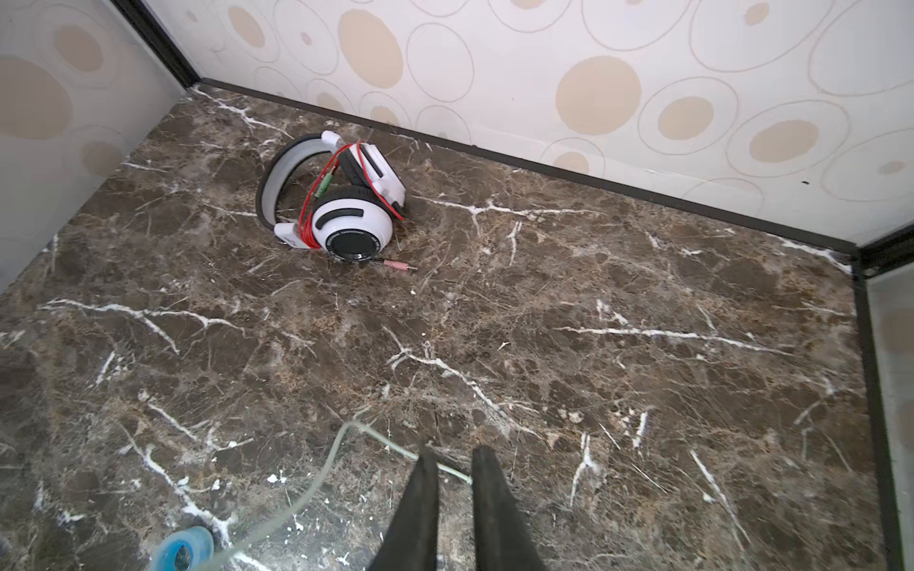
Is the white-and-black over-ear headphones at pixel (347, 224) on the gripper's right or left side?
Options: right | left

left

tcp to the white-and-black over-ear headphones at pixel (347, 224) along the approach axis, how far
Options: 30.3 cm | 61.6 cm

30.3 cm

